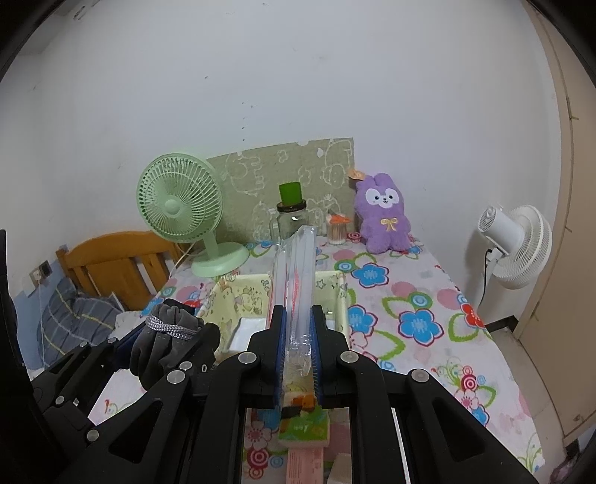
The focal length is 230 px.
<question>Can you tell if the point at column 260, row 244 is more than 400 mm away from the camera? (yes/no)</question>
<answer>Yes</answer>
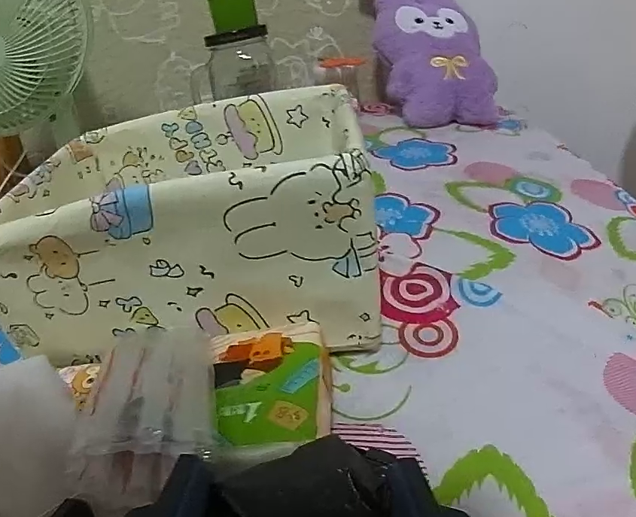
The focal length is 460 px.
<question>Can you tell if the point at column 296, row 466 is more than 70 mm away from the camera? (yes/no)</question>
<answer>Yes</answer>
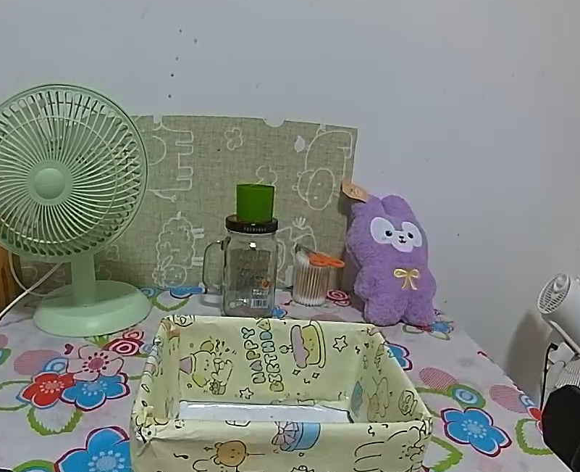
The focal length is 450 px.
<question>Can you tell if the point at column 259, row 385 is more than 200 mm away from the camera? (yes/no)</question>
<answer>Yes</answer>
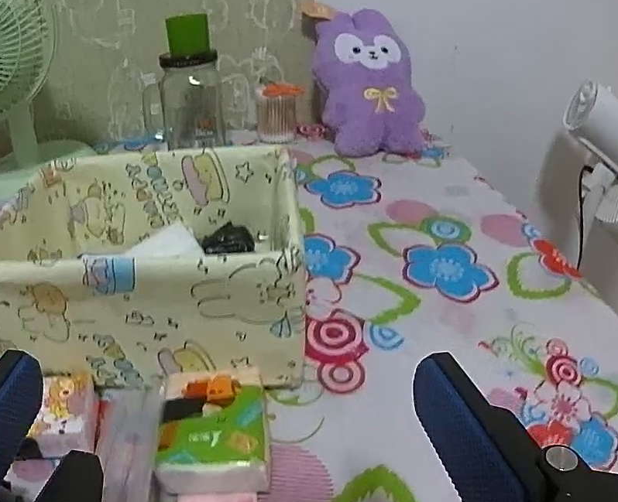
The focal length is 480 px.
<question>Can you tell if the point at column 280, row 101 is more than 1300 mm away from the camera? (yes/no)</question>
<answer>No</answer>
